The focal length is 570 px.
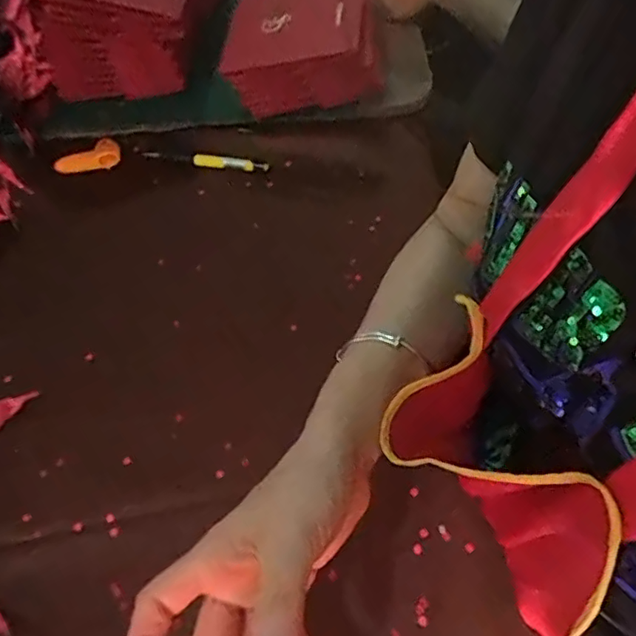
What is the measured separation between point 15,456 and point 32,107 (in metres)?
0.407

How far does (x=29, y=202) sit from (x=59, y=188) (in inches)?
1.51

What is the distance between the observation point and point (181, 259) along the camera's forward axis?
1.821 ft

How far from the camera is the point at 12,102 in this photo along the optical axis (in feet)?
2.068

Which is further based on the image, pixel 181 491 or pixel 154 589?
pixel 181 491

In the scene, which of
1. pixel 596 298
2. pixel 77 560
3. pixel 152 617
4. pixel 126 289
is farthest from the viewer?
pixel 126 289

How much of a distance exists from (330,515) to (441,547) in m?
0.131

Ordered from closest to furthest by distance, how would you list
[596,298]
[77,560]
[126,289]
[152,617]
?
1. [596,298]
2. [152,617]
3. [77,560]
4. [126,289]

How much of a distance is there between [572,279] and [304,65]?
39.9 cm

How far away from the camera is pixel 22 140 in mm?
620

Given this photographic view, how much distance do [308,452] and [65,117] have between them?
0.519 m

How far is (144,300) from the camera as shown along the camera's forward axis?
1.793 ft

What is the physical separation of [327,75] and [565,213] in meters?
0.393

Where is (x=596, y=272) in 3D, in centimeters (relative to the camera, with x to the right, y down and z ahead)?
(10.1, -1.7, 20.7)

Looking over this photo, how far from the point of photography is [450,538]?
0.349 meters

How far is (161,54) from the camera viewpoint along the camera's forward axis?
1.978ft

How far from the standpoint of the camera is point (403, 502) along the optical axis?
0.363 m

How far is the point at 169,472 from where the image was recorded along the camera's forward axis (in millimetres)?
403

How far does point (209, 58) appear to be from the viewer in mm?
691

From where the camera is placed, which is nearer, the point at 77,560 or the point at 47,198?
the point at 77,560

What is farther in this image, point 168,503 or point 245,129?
point 245,129

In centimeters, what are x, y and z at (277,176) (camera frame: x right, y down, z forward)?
(-4.0, -14.1, 56.8)

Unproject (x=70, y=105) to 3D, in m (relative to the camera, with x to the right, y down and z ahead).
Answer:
(-0.273, -0.234, 0.627)
